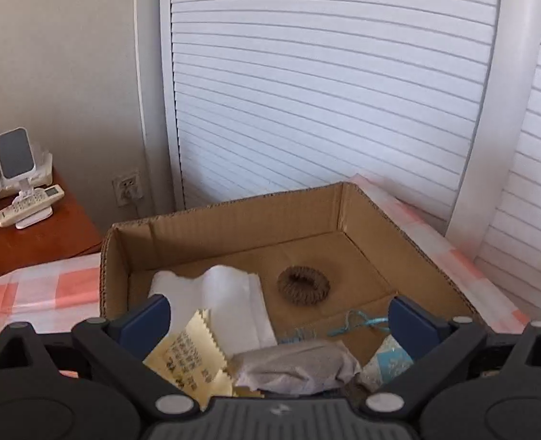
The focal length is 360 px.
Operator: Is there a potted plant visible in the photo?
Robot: No, there is no potted plant visible in the photo.
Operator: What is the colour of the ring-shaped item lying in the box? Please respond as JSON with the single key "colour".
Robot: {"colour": "brown"}
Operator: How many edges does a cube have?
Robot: Twelve edges
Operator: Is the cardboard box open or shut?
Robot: The cardboard box is open.
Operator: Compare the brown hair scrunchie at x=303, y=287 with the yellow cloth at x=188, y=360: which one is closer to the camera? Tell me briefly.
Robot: the yellow cloth
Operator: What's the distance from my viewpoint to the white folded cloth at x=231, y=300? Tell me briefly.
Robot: It's 297 millimetres away.
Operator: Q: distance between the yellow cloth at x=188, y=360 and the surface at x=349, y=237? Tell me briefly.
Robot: It comes to 231 millimetres.
